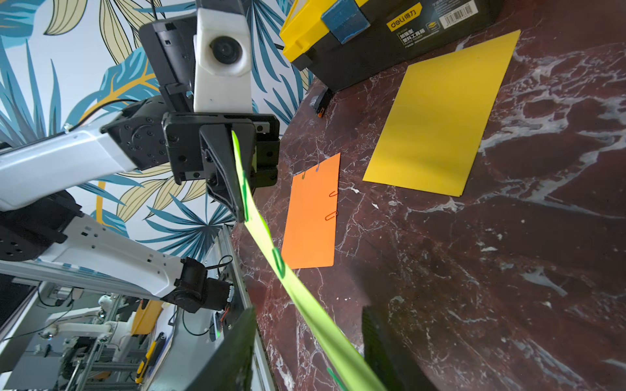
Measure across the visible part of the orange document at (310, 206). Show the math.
Actual span ≈ 20.8 cm
Edge pixels: (306, 268), (313, 166)
Apparent span = sqrt((313 - 306)^2 + (268 - 166)^2) = 102 px
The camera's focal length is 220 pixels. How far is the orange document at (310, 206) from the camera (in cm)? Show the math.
Depth = focal length * actual span / apparent span = 220 * 20.8 / 102 = 44.9 cm
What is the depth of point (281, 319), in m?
0.387
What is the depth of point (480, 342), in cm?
19.0
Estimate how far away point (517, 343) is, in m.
0.174
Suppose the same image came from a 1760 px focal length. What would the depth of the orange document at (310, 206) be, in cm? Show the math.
Depth = focal length * actual span / apparent span = 1760 * 20.8 / 102 = 358.9 cm
